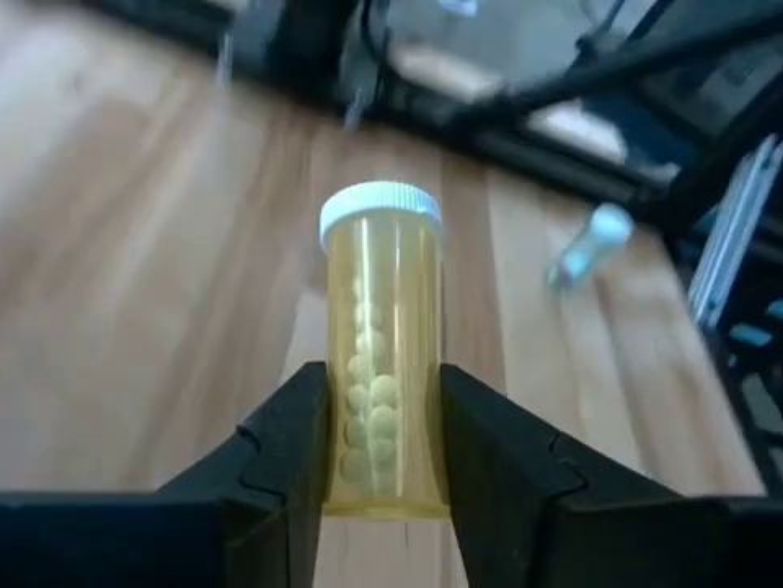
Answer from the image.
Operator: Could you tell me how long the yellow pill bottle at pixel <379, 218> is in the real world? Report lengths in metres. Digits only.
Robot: 0.067
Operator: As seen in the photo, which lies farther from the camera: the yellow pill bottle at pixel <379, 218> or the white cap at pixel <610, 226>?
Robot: white cap
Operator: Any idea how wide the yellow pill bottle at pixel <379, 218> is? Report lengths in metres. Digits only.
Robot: 0.022
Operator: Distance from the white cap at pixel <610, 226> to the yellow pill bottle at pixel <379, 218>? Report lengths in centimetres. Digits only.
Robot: 29.3
